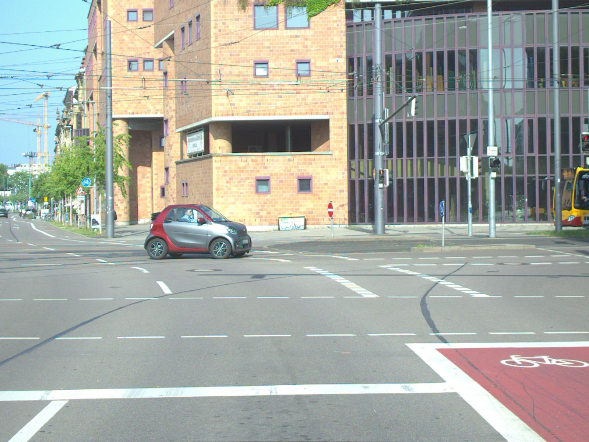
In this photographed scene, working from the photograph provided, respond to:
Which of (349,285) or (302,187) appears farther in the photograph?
(302,187)

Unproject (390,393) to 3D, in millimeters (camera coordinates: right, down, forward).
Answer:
(762, 1354, 9984)

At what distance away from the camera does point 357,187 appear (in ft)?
237

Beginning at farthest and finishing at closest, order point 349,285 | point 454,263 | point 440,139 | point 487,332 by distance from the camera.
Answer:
1. point 440,139
2. point 454,263
3. point 349,285
4. point 487,332

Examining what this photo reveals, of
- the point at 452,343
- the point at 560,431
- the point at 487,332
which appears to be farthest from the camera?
the point at 487,332

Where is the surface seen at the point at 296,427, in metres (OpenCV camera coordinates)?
(0.02, 1.37, 8.42)

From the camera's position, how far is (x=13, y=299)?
774 inches

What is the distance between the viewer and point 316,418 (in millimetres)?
8835

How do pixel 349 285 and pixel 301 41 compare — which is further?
pixel 301 41

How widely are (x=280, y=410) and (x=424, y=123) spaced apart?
205 ft

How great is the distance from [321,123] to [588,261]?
4500 cm

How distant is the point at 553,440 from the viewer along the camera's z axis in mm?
8032

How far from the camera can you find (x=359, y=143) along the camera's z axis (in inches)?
2858

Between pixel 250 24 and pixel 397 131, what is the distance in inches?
518

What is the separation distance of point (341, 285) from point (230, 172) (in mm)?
49641

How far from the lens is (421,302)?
761 inches

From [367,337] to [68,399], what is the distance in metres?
5.18

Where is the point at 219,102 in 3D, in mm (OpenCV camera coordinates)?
(-4399, -6880, 73512)

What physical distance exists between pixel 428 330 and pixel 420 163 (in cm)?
5889

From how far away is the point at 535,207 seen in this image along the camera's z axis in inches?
2713

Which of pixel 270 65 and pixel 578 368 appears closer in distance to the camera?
pixel 578 368

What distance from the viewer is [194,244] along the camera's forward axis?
115 ft

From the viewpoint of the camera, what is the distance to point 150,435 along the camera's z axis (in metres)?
8.17
